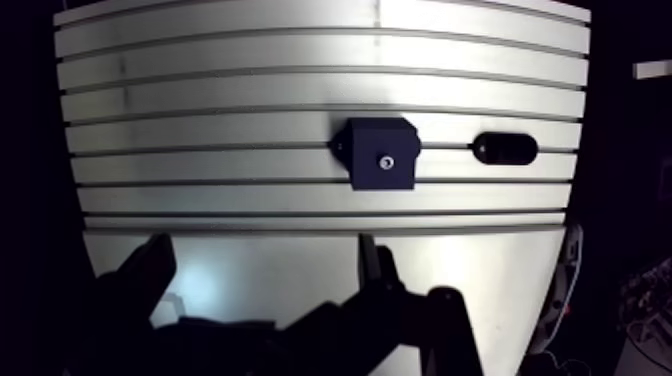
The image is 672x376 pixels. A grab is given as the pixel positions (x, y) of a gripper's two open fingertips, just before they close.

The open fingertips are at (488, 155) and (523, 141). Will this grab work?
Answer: No

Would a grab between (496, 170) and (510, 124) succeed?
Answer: Yes

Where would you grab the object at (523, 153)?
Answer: [[505, 167], [507, 128]]

